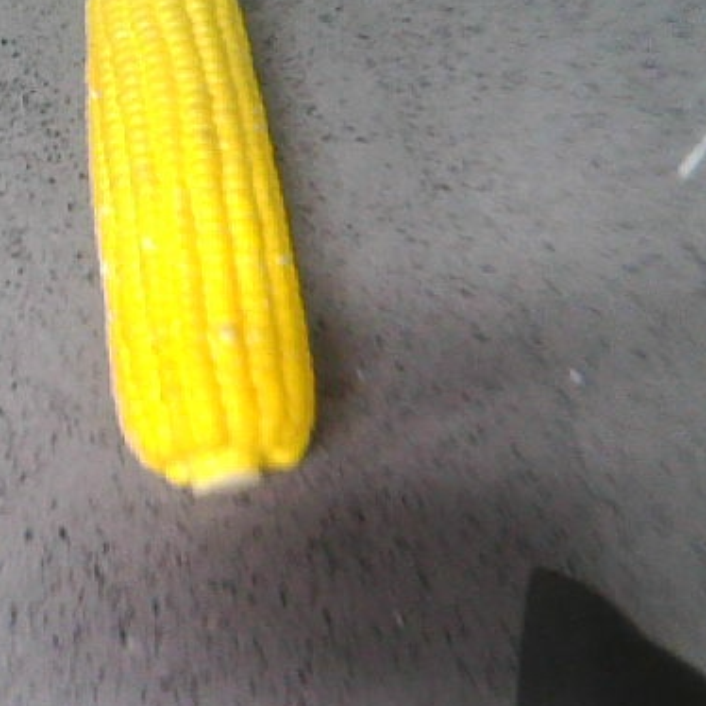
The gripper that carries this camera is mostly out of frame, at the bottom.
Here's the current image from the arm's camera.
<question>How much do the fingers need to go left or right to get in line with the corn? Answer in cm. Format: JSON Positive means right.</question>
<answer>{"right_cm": -0.8}</answer>
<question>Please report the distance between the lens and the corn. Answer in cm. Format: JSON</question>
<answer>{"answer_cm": 21.8}</answer>
